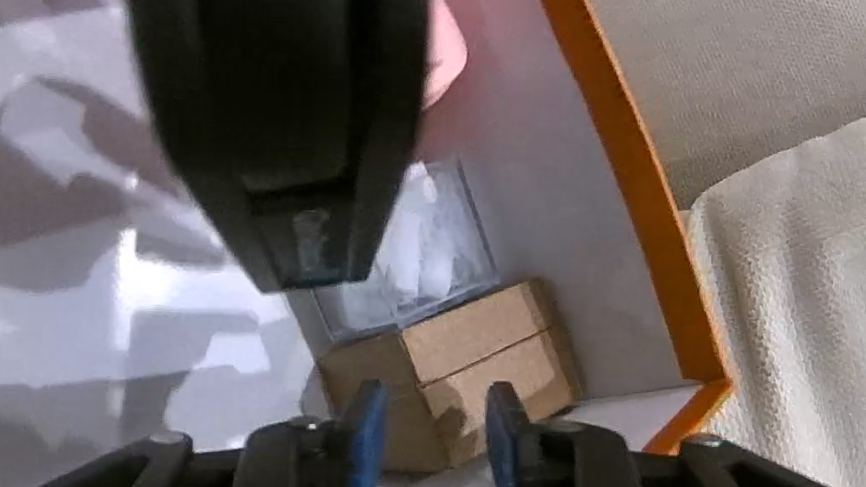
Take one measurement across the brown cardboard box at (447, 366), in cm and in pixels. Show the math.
Real size ≈ 3.5 cm
Opposite edges: (430, 318), (478, 453)
Size in pixels = √((478 − 430)² + (453 − 318)²) = 143 px
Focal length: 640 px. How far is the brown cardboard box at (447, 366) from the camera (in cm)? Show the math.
Distance from the camera = focal length × real size / size in pixels = 640 × 3.5 / 143 = 15.7 cm
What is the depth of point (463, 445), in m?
0.146
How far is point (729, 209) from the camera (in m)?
0.220
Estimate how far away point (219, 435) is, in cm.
16.5
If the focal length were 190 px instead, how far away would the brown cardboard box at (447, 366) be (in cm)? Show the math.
Distance from the camera = focal length × real size / size in pixels = 190 × 3.5 / 143 = 4.7 cm
